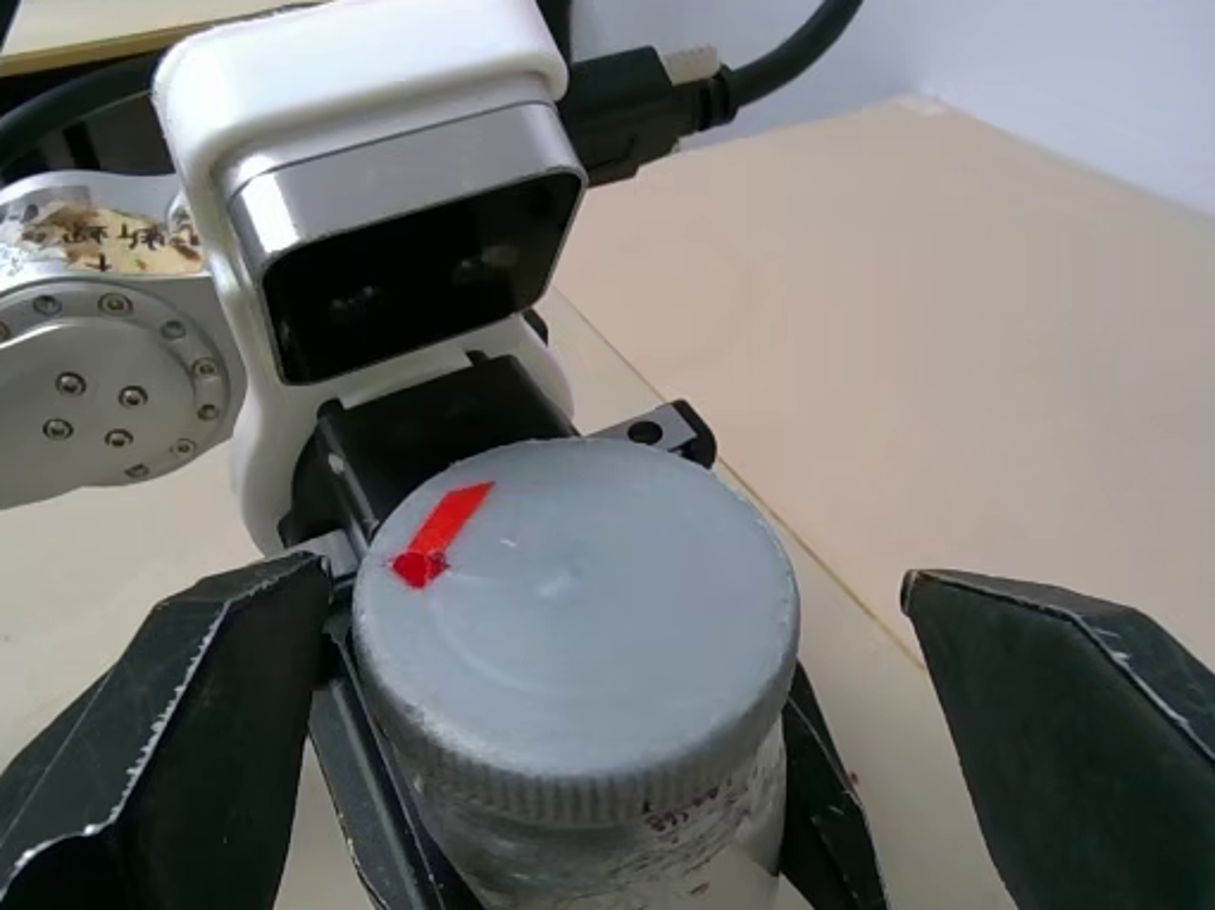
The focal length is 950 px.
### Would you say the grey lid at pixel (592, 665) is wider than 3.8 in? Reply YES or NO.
NO.

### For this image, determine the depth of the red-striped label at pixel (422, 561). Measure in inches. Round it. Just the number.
4

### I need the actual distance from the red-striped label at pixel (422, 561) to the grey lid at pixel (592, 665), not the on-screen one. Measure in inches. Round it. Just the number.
1

